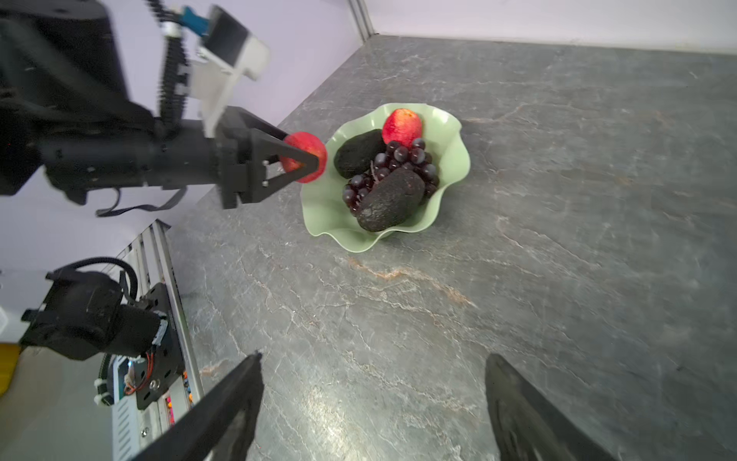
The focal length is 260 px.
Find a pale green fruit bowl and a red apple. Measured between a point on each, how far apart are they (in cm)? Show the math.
Pale green fruit bowl: pixel (328, 218), depth ≈ 34.8 cm
Red apple: pixel (403, 125), depth ≈ 33.4 cm
Difference in the image plane ≈ 14.9 cm
Depth difference = 34.8 − 33.4 = 1.4 cm
Total distance = √(difference in the image plane² + depth difference²) = √(14.9² + 1.4²) = 15.0 cm
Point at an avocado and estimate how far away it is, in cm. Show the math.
Location: (390, 204)
Edge pixels: (364, 228), (418, 175)
Size in pixels = √((418 − 364)² + (228 − 175)²) = 76 px
True size ≈ 8.2 cm
Distance from the camera = focal length × true size ÷ size in pixels = 260 × 8.2 ÷ 76 = 28.1 cm
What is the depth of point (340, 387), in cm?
27.4
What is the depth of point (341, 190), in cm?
39.4
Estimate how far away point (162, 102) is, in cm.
21.1
